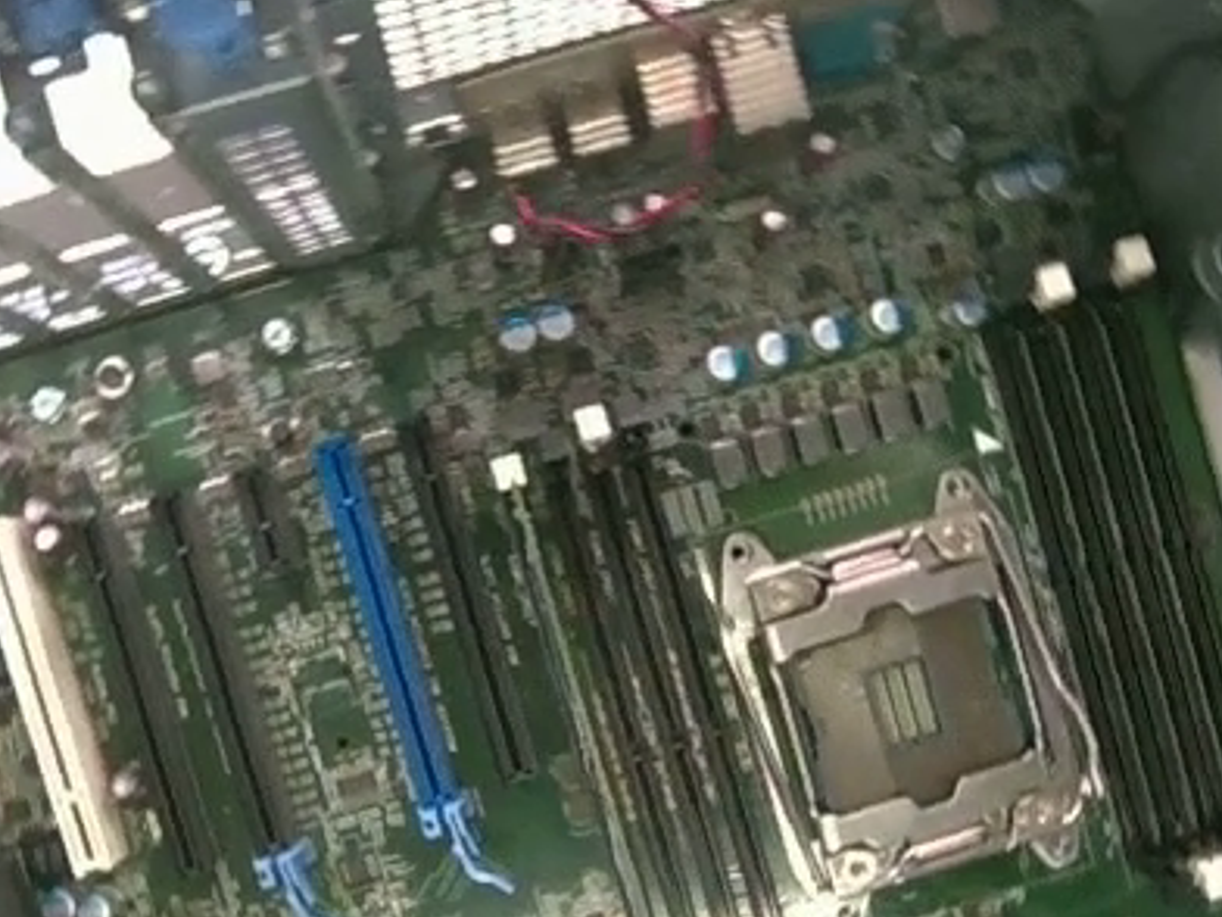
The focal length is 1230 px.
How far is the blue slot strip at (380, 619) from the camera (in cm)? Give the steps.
Real size ≈ 10.9 cm
Edge pixels: (319, 446), (474, 881)
Apparent size = sqrt((474 - 319)^2 + (881 - 446)^2) = 462 px
Depth = focal length * real size / apparent size = 1230 * 10.9 / 462 = 29.0 cm
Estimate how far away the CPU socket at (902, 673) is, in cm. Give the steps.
Real size ≈ 8.3 cm
Edge pixels: (863, 541), (959, 861)
Apparent size = sqrt((959 - 863)^2 + (861 - 541)^2) = 334 px
Depth = focal length * real size / apparent size = 1230 * 8.3 / 334 = 30.6 cm
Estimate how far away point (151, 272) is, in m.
0.268
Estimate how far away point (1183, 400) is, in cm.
30.8
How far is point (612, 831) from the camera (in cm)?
30.3
